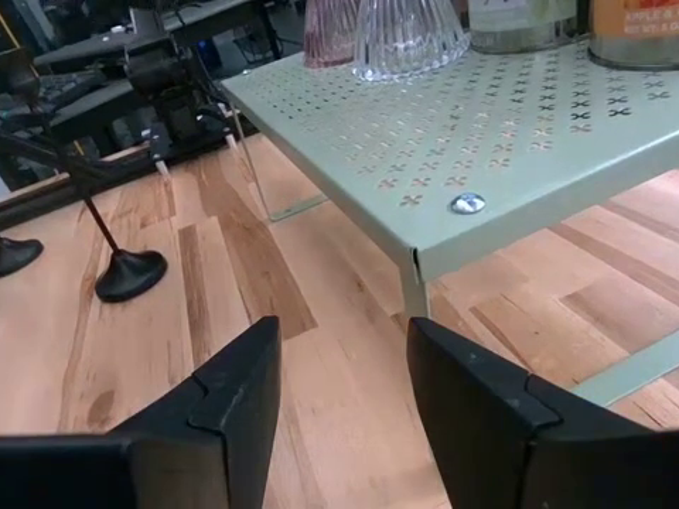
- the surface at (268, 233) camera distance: 0.429m
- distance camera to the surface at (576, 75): 0.198m
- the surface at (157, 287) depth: 0.398m
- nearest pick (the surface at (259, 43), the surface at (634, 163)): the surface at (634, 163)
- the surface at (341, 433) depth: 0.240m
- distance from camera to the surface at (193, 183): 0.579m
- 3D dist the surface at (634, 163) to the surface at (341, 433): 0.179m
